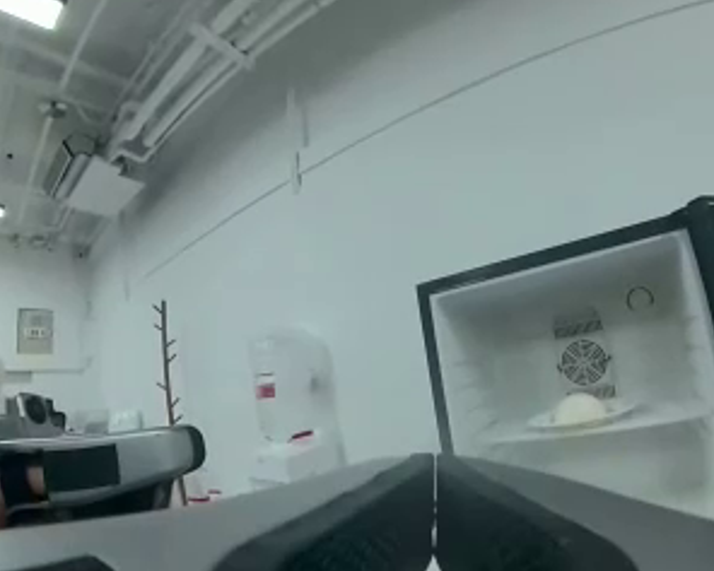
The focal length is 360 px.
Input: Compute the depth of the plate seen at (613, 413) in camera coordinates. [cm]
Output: 41 cm.
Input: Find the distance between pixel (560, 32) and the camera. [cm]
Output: 103 cm.
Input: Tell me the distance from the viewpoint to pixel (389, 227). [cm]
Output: 144 cm.
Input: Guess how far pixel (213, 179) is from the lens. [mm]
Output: 2437 mm.
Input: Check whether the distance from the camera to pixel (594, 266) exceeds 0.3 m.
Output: Yes.
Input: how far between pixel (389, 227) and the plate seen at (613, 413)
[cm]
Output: 114 cm.
